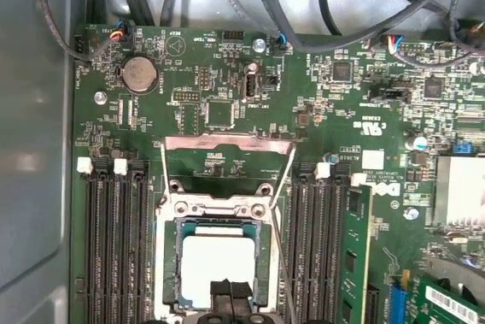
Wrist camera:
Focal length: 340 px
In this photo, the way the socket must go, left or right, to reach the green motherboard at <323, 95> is right.
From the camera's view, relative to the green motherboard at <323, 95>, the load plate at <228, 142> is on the left.
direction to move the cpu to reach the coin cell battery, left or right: left
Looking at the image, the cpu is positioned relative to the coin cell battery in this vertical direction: down.
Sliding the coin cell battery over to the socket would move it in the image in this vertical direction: down.
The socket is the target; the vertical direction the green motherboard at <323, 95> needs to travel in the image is down.
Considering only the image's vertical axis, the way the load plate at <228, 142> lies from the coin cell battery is down.
